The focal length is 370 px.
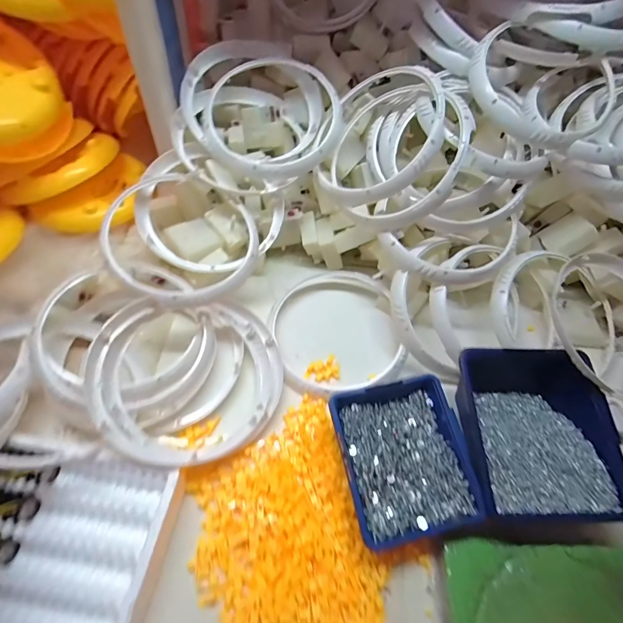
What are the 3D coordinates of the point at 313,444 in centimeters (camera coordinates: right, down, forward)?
(0.2, 14.3, 39.9)

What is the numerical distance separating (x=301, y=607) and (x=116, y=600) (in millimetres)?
152

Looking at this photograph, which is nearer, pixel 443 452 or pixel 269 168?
pixel 443 452

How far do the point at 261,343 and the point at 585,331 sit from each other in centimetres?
43.8

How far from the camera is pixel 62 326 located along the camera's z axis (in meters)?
0.45

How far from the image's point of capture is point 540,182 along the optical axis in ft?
1.66

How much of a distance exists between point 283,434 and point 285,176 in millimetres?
320

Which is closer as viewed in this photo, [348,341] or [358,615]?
[358,615]

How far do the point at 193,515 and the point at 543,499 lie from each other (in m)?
0.33

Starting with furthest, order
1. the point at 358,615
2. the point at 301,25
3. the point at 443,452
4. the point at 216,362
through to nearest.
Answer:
the point at 301,25, the point at 216,362, the point at 443,452, the point at 358,615

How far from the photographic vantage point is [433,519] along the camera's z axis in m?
0.34

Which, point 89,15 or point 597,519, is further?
point 89,15

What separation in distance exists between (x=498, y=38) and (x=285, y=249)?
1.227 ft

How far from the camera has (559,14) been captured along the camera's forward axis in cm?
43.0

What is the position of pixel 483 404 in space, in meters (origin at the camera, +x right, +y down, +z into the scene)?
(0.197, 0.106, 0.422)

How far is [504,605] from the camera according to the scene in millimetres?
323

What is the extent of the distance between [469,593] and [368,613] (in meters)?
0.09

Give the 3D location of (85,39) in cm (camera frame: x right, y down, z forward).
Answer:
(-33.3, -40.1, 54.6)

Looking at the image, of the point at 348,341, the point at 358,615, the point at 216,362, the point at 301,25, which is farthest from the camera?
the point at 301,25

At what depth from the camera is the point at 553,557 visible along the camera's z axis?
1.125 feet

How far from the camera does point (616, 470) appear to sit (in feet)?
1.17

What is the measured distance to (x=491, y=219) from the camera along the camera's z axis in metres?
0.48

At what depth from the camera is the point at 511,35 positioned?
54.3cm
